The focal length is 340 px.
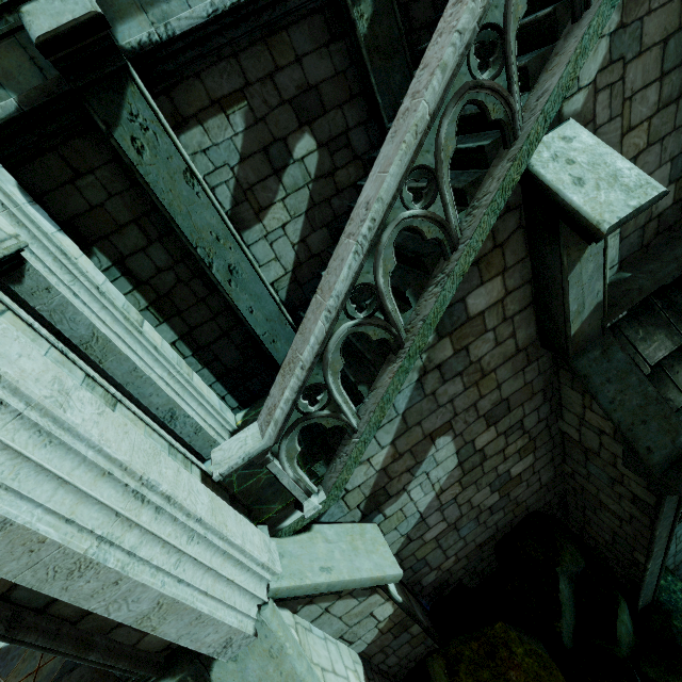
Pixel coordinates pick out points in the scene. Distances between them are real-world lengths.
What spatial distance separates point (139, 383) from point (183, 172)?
2741 mm

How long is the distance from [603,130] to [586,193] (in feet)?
3.96

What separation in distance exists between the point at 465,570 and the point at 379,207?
7316 mm

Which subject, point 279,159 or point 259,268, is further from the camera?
point 259,268

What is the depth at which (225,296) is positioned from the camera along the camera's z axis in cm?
507

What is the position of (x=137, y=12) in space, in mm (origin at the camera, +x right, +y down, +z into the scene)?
(-2116, -3427, 3555)

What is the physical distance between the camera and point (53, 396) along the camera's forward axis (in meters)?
2.15

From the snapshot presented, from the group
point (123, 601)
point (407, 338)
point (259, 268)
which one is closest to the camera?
point (123, 601)

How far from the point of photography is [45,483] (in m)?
2.06

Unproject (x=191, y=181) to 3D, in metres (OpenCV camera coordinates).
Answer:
(-1.90, -2.02, 4.33)

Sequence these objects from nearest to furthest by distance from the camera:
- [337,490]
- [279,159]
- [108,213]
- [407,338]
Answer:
1. [407,338]
2. [337,490]
3. [108,213]
4. [279,159]

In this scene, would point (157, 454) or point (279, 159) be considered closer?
point (157, 454)

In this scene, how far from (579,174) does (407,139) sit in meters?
1.74

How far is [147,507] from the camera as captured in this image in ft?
8.40

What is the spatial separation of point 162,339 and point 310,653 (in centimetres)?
429

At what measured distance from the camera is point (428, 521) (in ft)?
18.2

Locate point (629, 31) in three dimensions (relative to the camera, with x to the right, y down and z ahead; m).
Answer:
(2.74, -2.94, 3.24)

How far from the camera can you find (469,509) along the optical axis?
19.3ft

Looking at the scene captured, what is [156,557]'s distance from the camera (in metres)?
2.56

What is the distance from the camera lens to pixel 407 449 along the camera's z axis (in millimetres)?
4562

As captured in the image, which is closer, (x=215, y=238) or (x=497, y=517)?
(x=215, y=238)

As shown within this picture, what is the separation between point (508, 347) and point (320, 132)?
398 centimetres

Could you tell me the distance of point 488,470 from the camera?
18.3 ft
